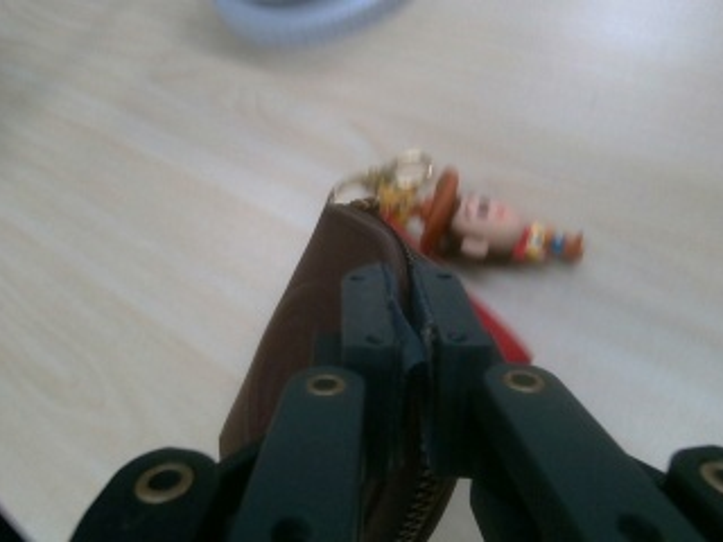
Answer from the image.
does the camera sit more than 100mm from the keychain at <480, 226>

Yes.

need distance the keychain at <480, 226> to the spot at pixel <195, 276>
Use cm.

Straight line: 14.7cm.

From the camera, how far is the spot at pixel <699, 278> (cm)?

Its depth is about 20.1cm.

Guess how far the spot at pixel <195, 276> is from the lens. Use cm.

I'd estimate 25.7cm.

